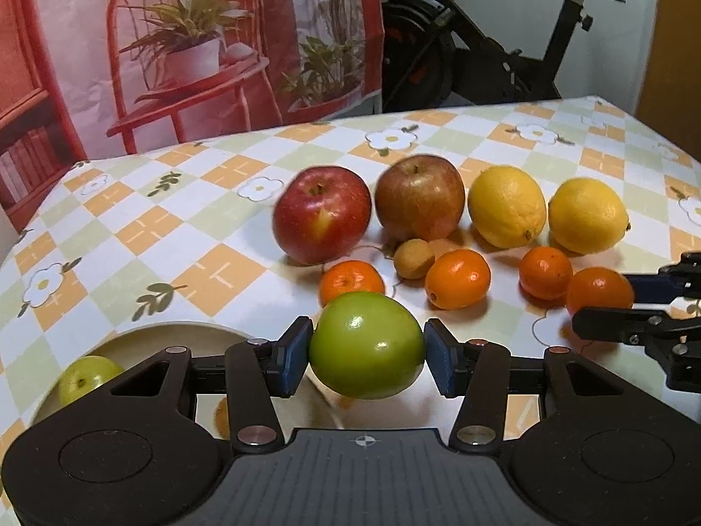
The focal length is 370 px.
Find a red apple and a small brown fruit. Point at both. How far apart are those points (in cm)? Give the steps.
Red apple: at (322, 214), depth ≈ 22.2 cm
Small brown fruit: at (413, 257), depth ≈ 23.3 cm
Gap in the image plane ≈ 6.2 cm
Depth gap = 23.3 - 22.2 = 1.1 cm
Straight-line distance = √(gap in the image plane² + depth gap²) = √(6.2² + 1.1²) = 6.3 cm
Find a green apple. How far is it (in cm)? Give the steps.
Pixel: (367, 344)
Edge pixels: (316, 327), (422, 367)
Size in the image = √((422 - 316)² + (367 - 327)²) = 113 px
Real size ≈ 4.3 cm
Distance from the camera = focal length × real size / size in the image = 370 × 4.3 / 113 = 14.1 cm
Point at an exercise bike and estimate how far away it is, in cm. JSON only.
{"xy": [424, 65], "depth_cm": 125.6}
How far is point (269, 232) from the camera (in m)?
0.290
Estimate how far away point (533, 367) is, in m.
0.094
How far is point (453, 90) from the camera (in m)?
1.303
